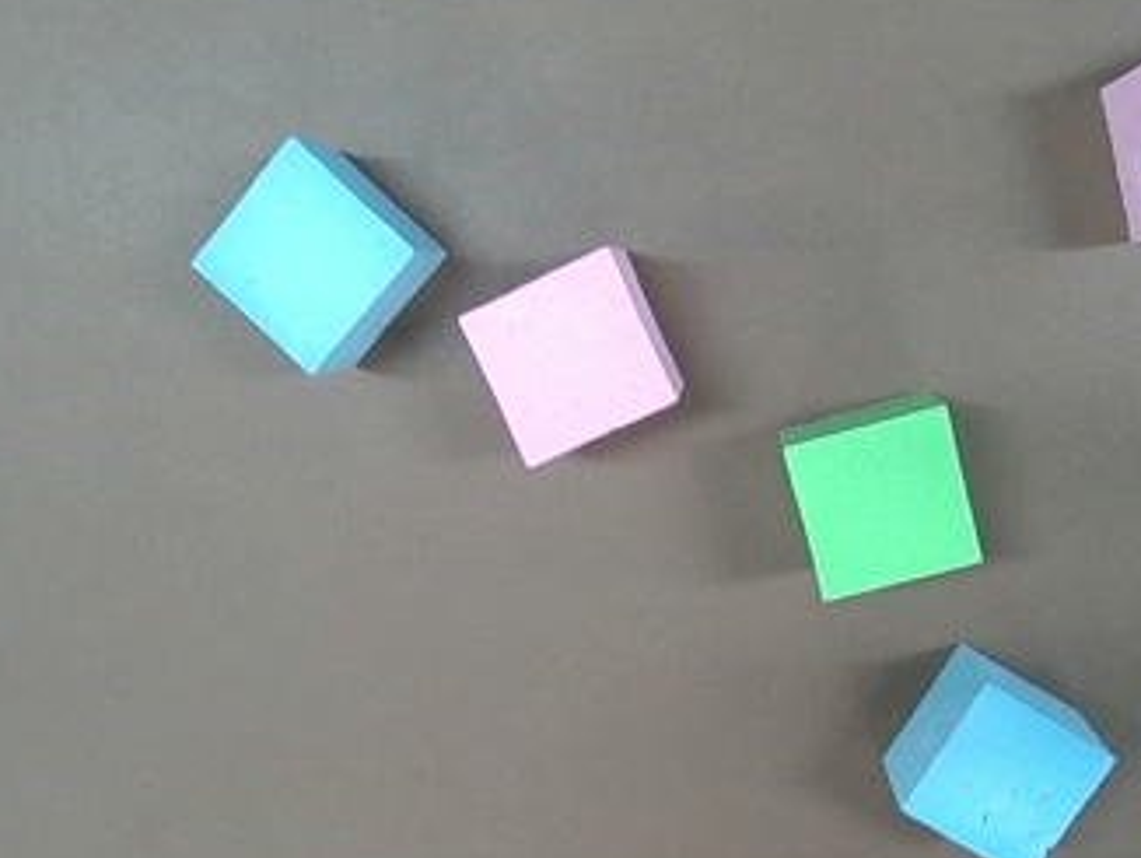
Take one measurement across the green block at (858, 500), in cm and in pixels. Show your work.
True size ~ 5.8 cm
Edges: (802, 514), (959, 475)
Size in the image = sqrt((959 - 802)**2 + (514 - 475)**2) = 162 px
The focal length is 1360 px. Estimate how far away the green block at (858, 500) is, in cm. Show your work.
Depth = focal length * true size / size in the image = 1360 * 5.8 / 162 = 48.7 cm
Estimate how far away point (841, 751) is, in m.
0.586
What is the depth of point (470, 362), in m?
0.553
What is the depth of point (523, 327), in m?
0.487
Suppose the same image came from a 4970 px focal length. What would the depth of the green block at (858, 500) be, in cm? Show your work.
Depth = focal length * true size / size in the image = 4970 * 5.8 / 162 = 177.9 cm
